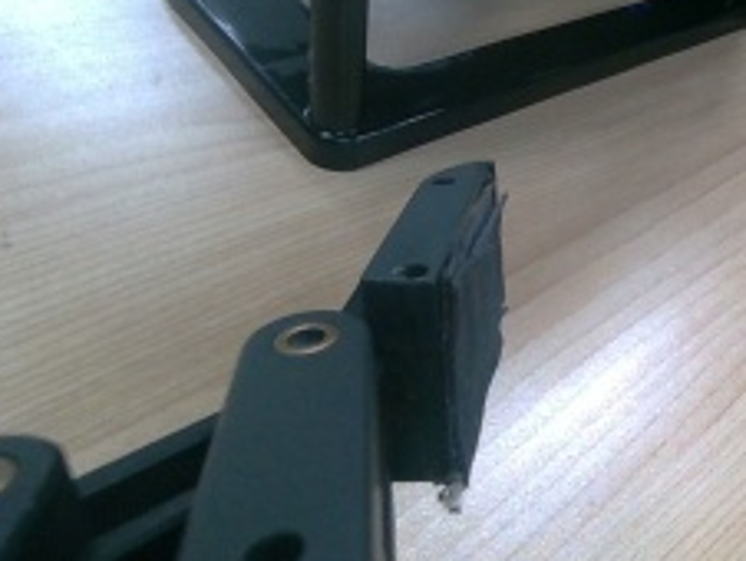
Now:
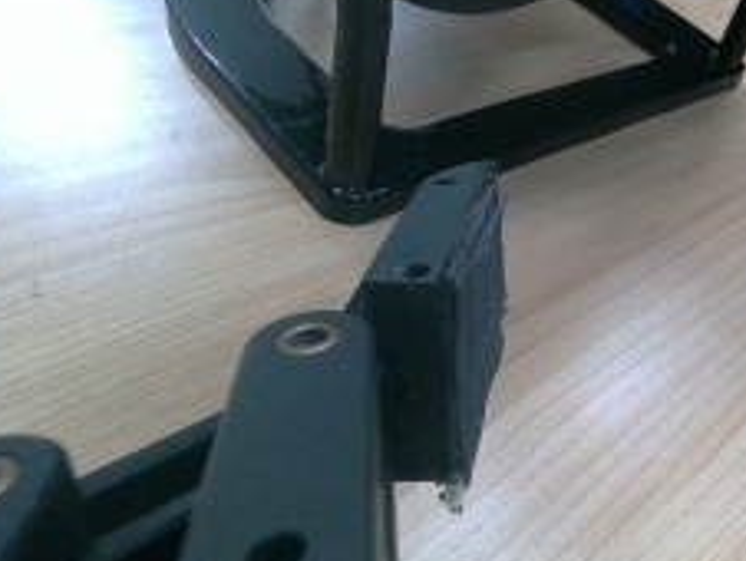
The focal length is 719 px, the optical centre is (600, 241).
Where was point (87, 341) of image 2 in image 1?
[59, 293]
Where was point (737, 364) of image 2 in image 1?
out of view
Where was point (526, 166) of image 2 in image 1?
[530, 107]
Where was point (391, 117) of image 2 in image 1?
[381, 56]
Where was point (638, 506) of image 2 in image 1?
[643, 465]
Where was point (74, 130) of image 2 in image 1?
[48, 73]
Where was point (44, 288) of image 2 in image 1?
[14, 238]
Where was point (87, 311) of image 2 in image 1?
[59, 262]
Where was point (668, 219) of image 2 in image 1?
[680, 163]
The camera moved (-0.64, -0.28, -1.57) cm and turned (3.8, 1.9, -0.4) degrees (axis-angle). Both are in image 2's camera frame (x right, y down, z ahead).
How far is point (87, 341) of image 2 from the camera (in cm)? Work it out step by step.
Same point in image 1: (59, 293)
Lens distortion: small
Without the rotation = (59, 293) rotated by (-3.8, -1.9, 0.4) degrees = (16, 339)
Shift in x = 16 - 87 = -71 px
Pixels from centre = 16 - 600 = -584 px
Depth = (focal length * move right - pixels from centre * move ahead) / shift = (719 * (-0.64) - (-584) * (-1.57)) / (-71) = (-460.16 - 916.88) / (-71) = -1377.04 / (-71) = 19.4 cm
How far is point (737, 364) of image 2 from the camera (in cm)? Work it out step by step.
Same point in image 1: out of view, so can't triangulate
Estimated depth: about 26.1 cm
